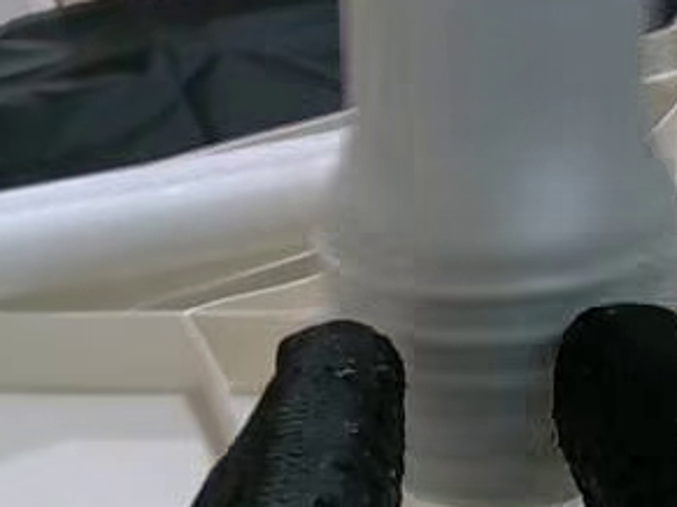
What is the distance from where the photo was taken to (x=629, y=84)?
0.099 m

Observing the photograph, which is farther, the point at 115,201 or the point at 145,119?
the point at 145,119

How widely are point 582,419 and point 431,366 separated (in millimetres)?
20

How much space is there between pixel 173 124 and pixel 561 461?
1.183 feet

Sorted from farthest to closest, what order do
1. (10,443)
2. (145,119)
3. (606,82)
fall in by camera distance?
(145,119)
(10,443)
(606,82)

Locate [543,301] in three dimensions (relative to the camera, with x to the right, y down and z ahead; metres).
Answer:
(0.021, 0.005, 0.098)

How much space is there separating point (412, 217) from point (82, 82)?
0.437 meters

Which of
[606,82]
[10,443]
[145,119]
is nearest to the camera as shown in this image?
[606,82]

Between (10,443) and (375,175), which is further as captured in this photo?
(10,443)

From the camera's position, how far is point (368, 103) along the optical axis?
103 mm

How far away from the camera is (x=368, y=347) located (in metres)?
0.089

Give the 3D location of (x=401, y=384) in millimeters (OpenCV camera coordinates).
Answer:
(6, 12, 89)

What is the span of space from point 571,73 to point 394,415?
0.040 m

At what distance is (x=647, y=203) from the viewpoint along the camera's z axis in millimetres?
100

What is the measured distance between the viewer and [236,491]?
0.066m

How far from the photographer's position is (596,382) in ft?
0.283

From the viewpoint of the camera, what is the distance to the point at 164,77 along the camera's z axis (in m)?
0.493

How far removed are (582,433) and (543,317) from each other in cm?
1.4

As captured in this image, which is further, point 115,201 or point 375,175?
point 115,201

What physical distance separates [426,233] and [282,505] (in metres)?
0.043

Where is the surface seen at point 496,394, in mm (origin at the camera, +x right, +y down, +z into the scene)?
(17, 15, 102)

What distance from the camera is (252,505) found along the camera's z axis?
6.4 centimetres

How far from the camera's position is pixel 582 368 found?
8.9 centimetres
